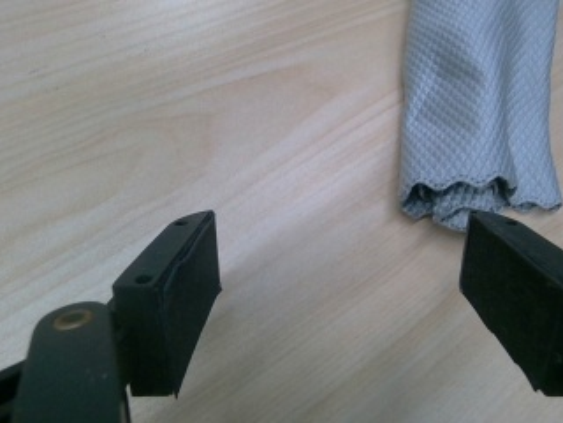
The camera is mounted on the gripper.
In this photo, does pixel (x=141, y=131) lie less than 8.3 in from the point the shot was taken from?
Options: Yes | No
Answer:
Yes
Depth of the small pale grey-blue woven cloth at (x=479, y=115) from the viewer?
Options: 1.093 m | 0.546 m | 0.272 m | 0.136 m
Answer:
0.136 m
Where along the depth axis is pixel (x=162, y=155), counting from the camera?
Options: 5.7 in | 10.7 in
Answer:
5.7 in
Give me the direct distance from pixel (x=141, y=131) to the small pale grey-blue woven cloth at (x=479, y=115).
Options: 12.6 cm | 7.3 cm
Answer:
12.6 cm
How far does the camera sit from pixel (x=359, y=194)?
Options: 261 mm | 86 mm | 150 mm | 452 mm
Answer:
150 mm
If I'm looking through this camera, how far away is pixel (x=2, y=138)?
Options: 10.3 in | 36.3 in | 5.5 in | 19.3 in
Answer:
5.5 in
